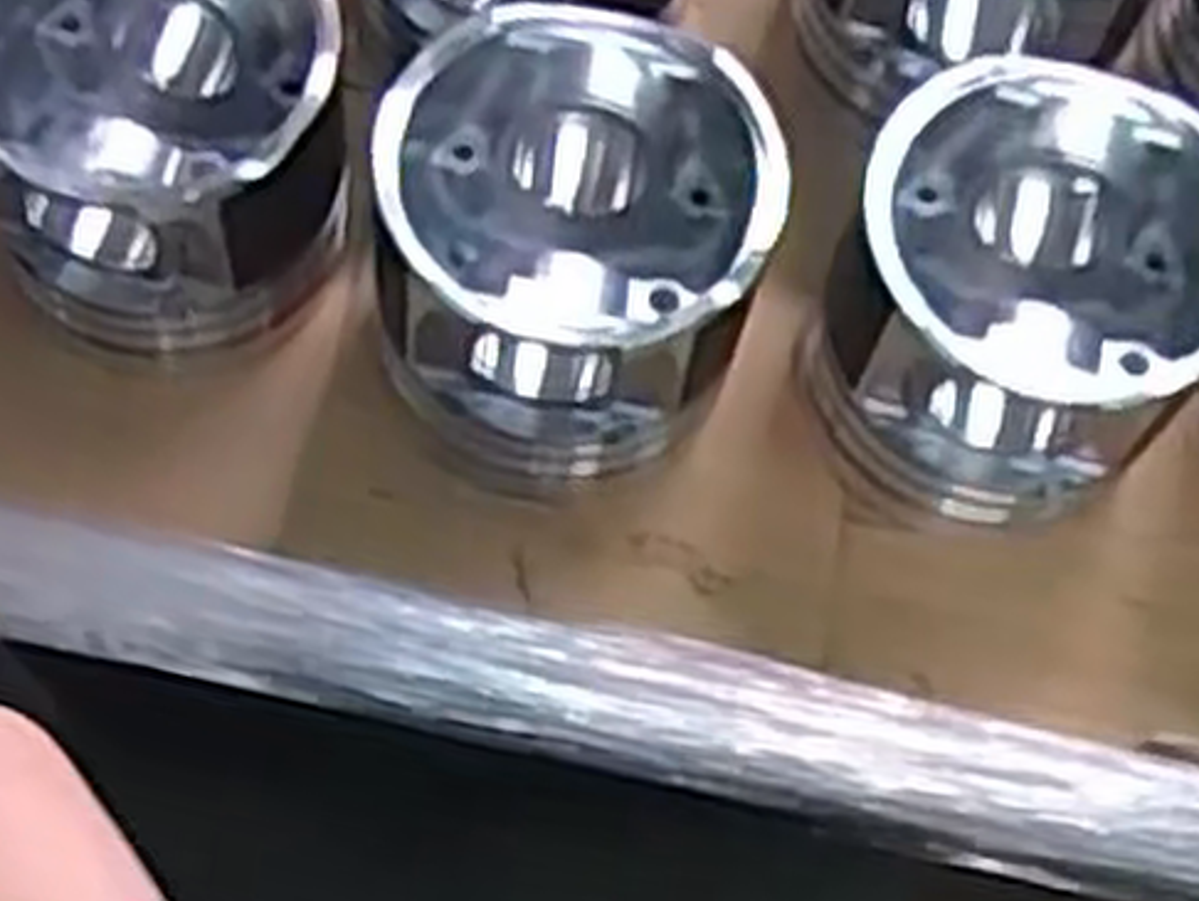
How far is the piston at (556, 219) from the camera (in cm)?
57.7
